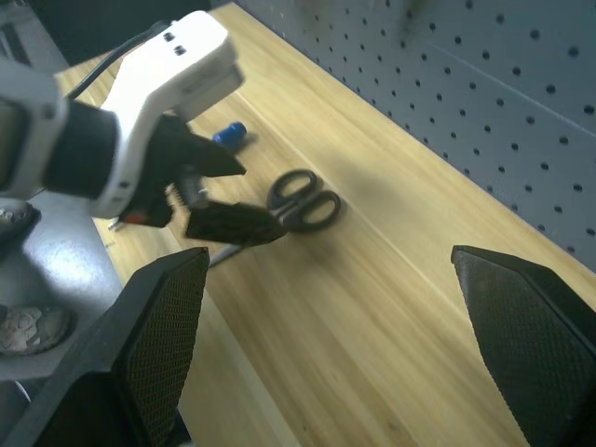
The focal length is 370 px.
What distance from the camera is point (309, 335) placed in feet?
0.886

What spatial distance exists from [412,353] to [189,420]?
0.157 metres

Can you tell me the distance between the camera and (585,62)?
201mm

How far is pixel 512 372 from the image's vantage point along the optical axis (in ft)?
0.253

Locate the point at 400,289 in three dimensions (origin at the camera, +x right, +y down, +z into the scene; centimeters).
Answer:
(8.3, 5.1, 28.1)

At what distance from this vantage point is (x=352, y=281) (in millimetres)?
289

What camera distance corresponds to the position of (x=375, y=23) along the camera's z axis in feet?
1.051

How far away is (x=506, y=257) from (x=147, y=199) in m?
0.187

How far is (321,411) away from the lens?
242 millimetres

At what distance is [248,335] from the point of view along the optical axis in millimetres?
275

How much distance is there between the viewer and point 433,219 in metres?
0.310

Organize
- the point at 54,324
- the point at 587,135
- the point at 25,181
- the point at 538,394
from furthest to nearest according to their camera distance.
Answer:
the point at 54,324
the point at 587,135
the point at 25,181
the point at 538,394

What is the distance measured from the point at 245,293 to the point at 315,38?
0.298 metres

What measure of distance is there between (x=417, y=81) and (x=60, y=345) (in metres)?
0.983

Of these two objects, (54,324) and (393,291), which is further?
(54,324)

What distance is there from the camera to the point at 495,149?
28.3 centimetres

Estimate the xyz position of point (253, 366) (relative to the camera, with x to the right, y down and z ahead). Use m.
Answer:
(-0.028, 0.103, 0.263)

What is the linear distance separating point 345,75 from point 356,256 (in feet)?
0.697

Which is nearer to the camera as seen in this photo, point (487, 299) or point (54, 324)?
point (487, 299)

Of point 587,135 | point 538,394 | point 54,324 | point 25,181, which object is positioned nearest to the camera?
point 538,394

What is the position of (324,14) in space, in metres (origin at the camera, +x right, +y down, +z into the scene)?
(0.033, -0.215, 0.375)

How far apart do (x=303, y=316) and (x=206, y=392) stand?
0.086 m

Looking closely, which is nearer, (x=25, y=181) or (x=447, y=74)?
(x=25, y=181)
